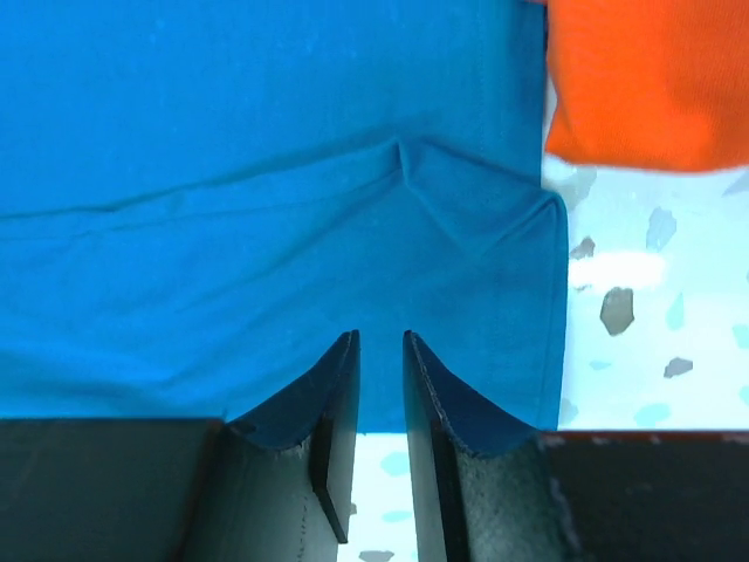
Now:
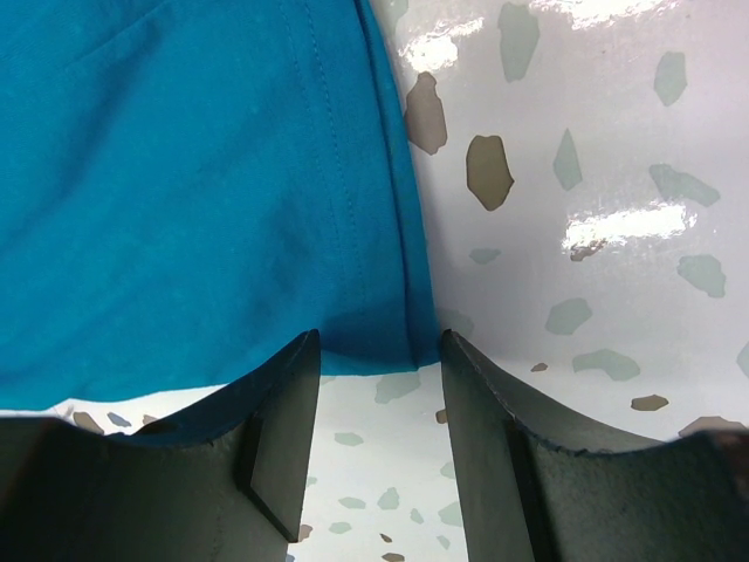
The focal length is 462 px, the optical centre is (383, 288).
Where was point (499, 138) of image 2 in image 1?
[631, 290]
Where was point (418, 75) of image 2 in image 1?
[583, 238]
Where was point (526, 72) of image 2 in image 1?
[661, 250]
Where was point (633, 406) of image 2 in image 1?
hidden
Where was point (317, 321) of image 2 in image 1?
hidden
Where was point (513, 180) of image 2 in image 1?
[634, 318]
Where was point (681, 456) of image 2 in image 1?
on the gripper
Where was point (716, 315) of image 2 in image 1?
out of view
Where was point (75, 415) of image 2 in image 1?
hidden
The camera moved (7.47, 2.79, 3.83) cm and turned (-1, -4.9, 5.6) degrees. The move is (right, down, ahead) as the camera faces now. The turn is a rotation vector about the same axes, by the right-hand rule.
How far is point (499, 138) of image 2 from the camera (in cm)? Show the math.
Same point in image 1: (631, 290)
Lens distortion: small
Without the rotation = (631, 290) rotated by (1, 4.9, -5.6) degrees = (683, 254)
Disparity in x = 683 - 499 = 184 px
Pixels from centre = 683 - 383 = 300 px
Depth = (focal length * move right - pixels from centre * move ahead) / disparity = (462 * 7.47 - 300 * 3.83) / 184 = (3451.14 - 1149) / 184 = 2302.14 / 184 = 12.5 cm
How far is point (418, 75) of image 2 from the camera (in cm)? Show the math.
Same point in image 1: (583, 238)
Lens distortion: small
Without the rotation = (583, 238) rotated by (1, 4.9, -5.6) degrees = (626, 205)
Disparity in x = 626 - 418 = 208 px
Pixels from centre = 626 - 383 = 243 px
Depth = (focal length * move right - pixels from centre * move ahead) / disparity = (462 * 7.47 - 243 * 3.83) / 208 = (3451.14 - 930.69) / 208 = 2520.45 / 208 = 12.1 cm
